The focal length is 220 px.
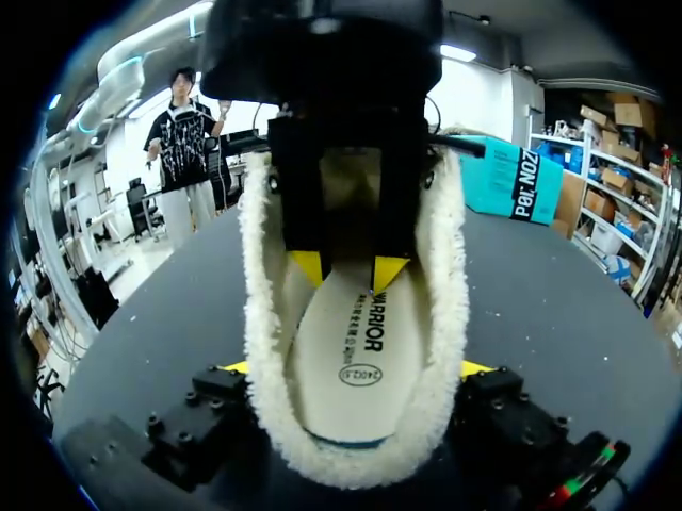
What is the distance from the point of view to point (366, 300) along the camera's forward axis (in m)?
0.119

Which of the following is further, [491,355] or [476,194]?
[476,194]

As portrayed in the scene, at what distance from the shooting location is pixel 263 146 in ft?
0.323

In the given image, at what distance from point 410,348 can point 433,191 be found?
7.1 cm

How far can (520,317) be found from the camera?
0.446 ft

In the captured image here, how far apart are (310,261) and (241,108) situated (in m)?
3.559

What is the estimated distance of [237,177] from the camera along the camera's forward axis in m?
2.166

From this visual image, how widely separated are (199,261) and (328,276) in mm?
177

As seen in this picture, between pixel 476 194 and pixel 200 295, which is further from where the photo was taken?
pixel 476 194

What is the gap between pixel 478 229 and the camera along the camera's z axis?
0.288m

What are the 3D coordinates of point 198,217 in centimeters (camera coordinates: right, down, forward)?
(-121.5, -42.0, 138.8)

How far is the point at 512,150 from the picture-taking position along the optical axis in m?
0.280

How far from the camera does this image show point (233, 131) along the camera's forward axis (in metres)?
2.410

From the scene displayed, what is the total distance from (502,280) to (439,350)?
159 mm

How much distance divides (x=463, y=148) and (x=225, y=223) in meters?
0.351

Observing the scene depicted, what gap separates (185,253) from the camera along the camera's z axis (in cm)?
22.8

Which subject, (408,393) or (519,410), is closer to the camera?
(519,410)

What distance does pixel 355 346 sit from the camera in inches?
3.59

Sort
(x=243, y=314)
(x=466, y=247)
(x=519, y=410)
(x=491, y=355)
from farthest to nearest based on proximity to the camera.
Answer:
(x=466, y=247) > (x=243, y=314) > (x=491, y=355) > (x=519, y=410)

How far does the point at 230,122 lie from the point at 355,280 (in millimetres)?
3601

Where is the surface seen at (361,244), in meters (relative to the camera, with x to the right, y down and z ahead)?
(0.004, -0.019, 0.154)

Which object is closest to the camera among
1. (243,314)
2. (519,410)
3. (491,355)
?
(519,410)

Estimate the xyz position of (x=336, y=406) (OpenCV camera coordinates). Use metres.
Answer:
(-0.007, 0.046, 0.067)
